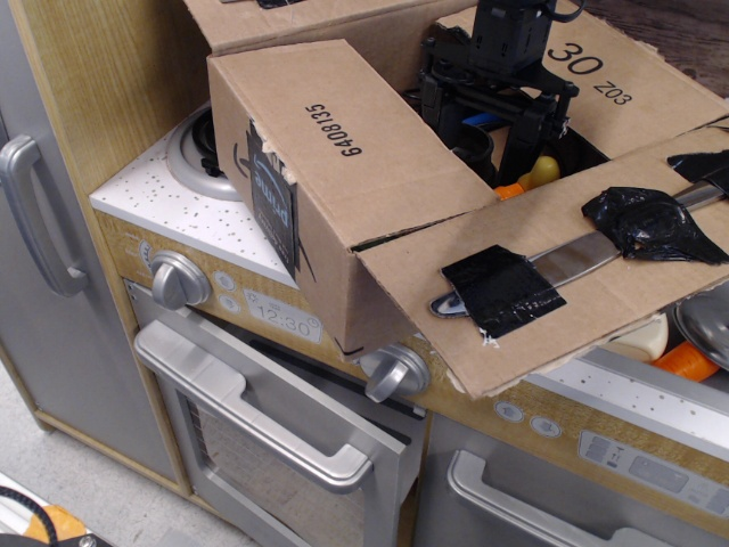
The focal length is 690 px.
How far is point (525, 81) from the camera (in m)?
0.387
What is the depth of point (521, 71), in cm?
39.8
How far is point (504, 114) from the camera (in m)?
0.410
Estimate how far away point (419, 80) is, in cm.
43.6
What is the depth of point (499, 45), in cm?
38.5
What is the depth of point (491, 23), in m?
0.382
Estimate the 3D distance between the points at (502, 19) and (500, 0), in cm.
1.4
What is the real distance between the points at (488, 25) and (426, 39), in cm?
5.1
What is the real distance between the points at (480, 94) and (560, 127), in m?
0.053
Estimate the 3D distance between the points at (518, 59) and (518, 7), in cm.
3.2
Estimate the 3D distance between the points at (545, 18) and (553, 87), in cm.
4.4
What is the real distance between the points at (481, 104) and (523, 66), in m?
0.032
